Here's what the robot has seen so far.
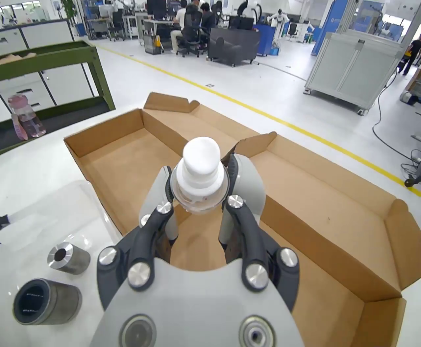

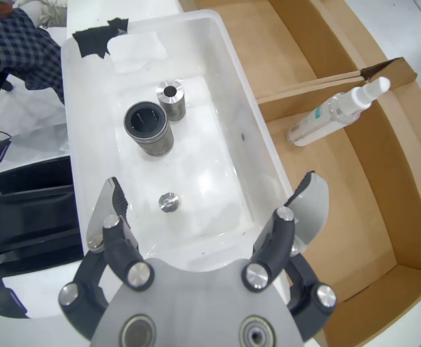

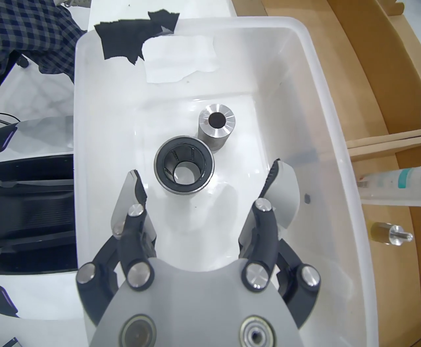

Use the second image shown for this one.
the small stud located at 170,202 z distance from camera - 19.0 centimeters.
